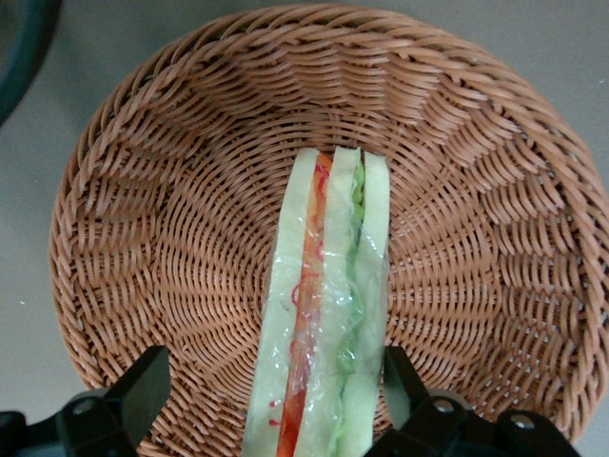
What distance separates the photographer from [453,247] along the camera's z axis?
8.25 inches

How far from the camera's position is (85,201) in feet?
0.657

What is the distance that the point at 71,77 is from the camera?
9.08 inches

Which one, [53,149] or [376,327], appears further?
[53,149]

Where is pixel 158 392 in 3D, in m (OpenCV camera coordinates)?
(-0.056, 0.060, 0.138)

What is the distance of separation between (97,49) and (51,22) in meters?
0.032

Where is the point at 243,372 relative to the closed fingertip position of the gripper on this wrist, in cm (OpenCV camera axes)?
(-3.2, 4.3, 8.8)

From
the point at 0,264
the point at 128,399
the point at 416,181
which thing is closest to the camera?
the point at 128,399

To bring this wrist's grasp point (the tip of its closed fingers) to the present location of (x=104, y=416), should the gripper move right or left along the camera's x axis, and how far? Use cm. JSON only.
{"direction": "left", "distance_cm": 4.4}

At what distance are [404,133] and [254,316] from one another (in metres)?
0.145

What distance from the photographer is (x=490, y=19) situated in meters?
0.189

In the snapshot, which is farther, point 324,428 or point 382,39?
point 382,39

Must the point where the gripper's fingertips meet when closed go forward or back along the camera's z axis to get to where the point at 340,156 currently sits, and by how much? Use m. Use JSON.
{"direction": "forward", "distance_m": 0.023}

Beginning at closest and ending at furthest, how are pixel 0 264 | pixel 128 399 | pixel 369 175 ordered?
pixel 128 399 < pixel 369 175 < pixel 0 264

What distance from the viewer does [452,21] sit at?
192 millimetres

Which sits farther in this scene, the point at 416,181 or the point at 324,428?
the point at 416,181

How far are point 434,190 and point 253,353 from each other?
15.5 cm

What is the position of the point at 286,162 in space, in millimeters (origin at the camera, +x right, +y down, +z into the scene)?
(-12, -41, 212)

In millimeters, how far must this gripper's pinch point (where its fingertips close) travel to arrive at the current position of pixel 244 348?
92

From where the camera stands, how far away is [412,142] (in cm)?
20.2

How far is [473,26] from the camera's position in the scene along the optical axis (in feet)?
0.625

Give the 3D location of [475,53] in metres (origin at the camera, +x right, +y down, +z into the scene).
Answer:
(0.069, -0.074, 0.151)

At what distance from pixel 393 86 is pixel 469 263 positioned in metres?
0.107

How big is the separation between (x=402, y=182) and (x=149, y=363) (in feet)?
0.495

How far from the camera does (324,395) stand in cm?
13.2

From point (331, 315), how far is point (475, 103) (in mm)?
112

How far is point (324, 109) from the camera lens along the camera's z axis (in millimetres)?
204
